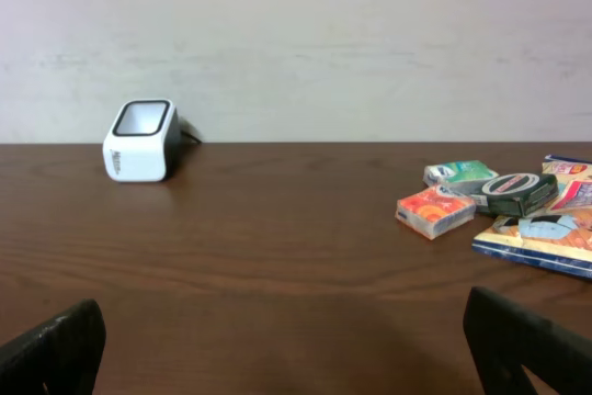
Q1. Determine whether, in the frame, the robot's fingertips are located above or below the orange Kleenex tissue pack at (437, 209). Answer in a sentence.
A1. The robot's fingertips appear below the orange Kleenex tissue pack at (437, 209) in the frame.

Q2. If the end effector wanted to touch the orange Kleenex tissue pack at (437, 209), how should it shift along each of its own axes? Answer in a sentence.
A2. Move the gripper 17.2 cm right, 9.9 cm down and 26.9 cm forward.

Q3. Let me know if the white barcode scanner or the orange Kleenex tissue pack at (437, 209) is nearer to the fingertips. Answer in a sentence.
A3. I'd say the orange Kleenex tissue pack.

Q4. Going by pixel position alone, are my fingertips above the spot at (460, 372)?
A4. Yes.

